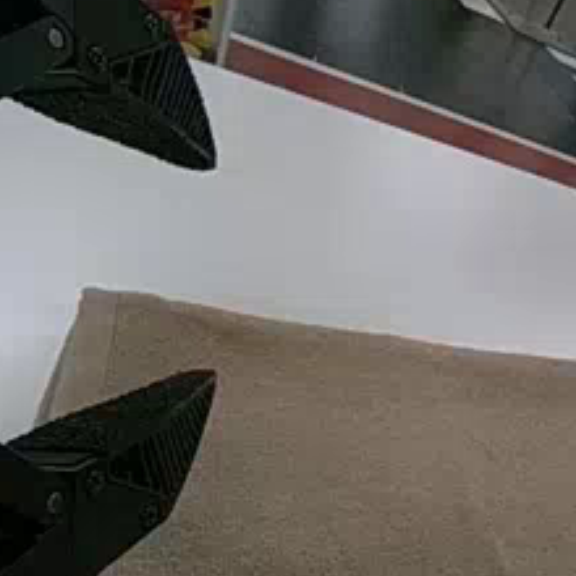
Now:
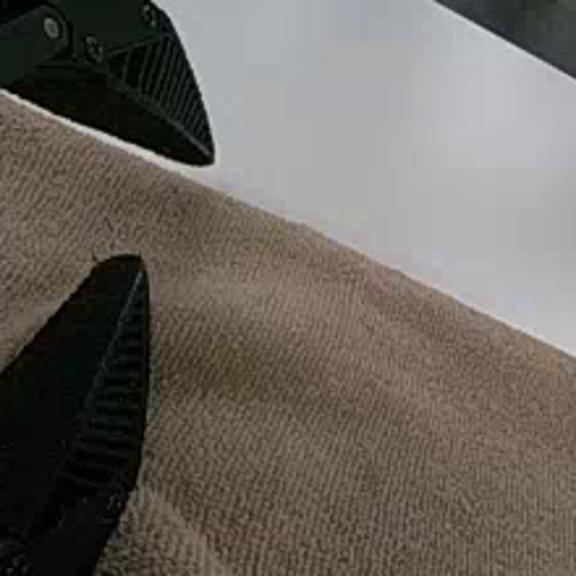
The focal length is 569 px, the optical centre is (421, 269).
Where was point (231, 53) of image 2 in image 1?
[306, 215]
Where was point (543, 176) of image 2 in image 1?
[500, 253]
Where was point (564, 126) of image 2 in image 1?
[507, 212]
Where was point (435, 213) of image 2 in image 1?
[444, 292]
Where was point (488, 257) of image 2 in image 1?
[479, 313]
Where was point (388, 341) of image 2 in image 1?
[442, 370]
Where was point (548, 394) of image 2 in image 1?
[528, 384]
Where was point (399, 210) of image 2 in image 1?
[424, 295]
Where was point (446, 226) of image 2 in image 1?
[452, 299]
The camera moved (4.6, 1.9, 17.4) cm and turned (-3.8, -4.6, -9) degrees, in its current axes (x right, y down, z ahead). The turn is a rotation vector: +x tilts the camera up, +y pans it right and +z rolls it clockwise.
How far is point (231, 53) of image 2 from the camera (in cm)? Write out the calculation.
Same point in image 1: (306, 215)
Lens distortion: small
With the camera's turn undone = (306, 215) rotated by (3.8, 4.6, 9) degrees = (365, 164)
Shift in x = 365 - 231 = 134 px
Pixels from centre = 365 - 421 = -56 px
Depth = (focal length * move right - pixels from centre * move ahead) / shift = (569 * 4.6 - (-56) * 17.4) / 134 = (2617.4 - (-974.4)) / 134 = 3591.8 / 134 = 26.8 cm
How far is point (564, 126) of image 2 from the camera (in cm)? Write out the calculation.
Same point in image 1: (507, 212)
Lens distortion: small
With the camera's turn undone = (507, 212) rotated by (3.8, 4.6, 9) degrees = (566, 191)
Shift in y = 191 - 126 = 65 px
Pixels from centre = 191 - 269 = -78 px
Depth = (focal length * move down - pixels from centre * move ahead) / shift = (569 * 1.9 - (-78) * 17.4) / 65 = (1081.1 - (-1357.2)) / 65 = 2438.3 / 65 = 37.5 cm
